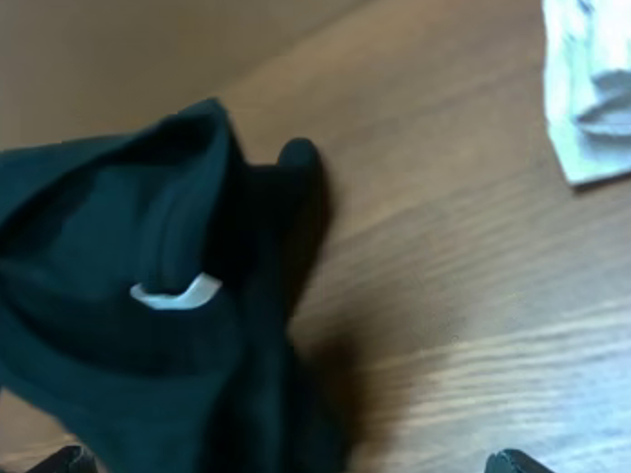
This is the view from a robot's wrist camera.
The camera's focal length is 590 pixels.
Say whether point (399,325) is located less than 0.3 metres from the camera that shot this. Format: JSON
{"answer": false}

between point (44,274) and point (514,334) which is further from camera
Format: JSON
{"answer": "point (514,334)"}

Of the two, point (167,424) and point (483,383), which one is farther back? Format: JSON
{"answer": "point (483,383)"}

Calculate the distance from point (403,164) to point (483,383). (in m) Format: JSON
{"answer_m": 0.197}

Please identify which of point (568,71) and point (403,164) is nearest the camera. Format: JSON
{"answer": "point (568,71)"}

